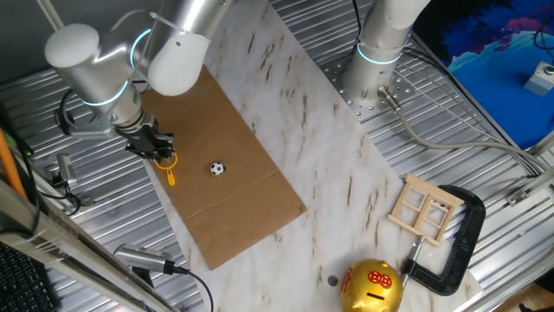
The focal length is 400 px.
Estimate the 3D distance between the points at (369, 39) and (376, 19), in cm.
6.7
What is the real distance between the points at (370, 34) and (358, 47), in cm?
7.7
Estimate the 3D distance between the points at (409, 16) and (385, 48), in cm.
11.1
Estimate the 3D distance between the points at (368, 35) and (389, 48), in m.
0.07
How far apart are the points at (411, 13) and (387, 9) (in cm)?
6.2
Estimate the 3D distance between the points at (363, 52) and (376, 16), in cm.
12.3
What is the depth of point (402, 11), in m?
0.91
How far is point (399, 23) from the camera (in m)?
0.95
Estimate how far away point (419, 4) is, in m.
0.91
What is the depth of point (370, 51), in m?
1.06
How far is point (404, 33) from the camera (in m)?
0.99
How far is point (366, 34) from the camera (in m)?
1.03
